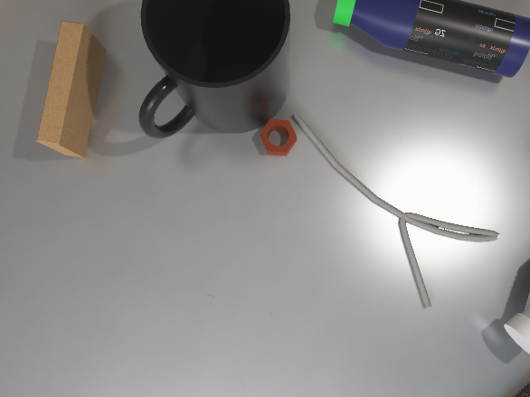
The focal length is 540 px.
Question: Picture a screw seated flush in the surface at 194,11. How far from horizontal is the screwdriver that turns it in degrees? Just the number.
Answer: 0

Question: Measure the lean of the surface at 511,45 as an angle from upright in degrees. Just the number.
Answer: 64

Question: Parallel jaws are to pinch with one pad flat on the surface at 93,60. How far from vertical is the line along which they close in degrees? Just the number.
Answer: 90

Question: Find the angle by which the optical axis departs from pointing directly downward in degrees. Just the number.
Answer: 7

